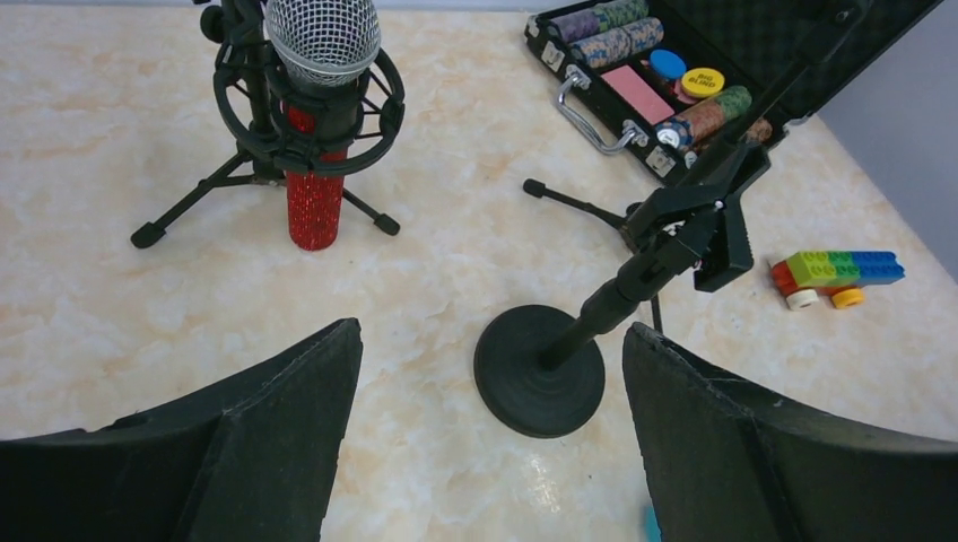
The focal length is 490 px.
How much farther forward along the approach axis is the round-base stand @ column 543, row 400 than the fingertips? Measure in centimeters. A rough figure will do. Around 9 centimeters.
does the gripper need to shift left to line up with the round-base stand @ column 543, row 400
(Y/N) N.
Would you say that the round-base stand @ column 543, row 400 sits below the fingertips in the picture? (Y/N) Y.
